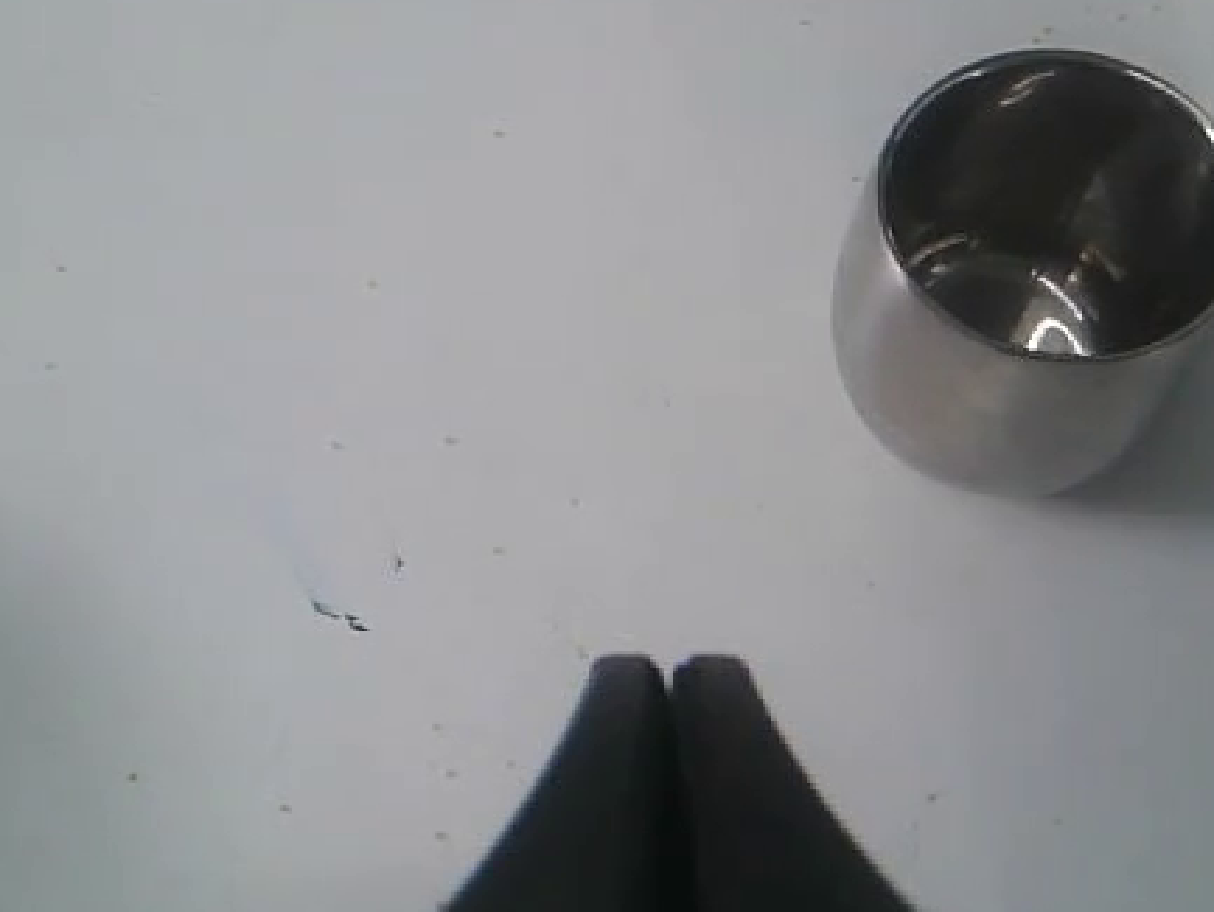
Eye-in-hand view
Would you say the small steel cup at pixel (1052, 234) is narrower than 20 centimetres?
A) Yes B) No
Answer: A
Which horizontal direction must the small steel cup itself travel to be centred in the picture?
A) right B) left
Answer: B
